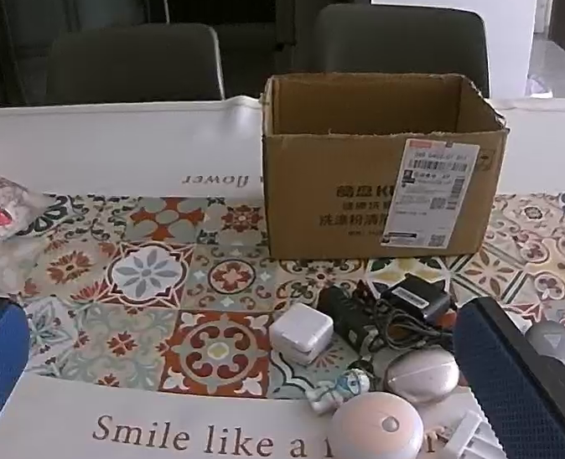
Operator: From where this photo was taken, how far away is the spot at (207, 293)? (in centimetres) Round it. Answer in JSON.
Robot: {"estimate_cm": 52}
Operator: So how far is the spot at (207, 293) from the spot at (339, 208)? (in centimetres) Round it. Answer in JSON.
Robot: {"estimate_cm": 16}
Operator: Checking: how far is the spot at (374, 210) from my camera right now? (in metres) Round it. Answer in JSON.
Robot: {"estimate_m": 0.51}
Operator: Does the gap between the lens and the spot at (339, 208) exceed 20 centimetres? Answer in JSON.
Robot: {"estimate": true}
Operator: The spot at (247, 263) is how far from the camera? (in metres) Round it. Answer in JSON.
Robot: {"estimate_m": 0.56}
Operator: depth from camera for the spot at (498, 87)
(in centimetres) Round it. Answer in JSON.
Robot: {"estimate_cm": 172}
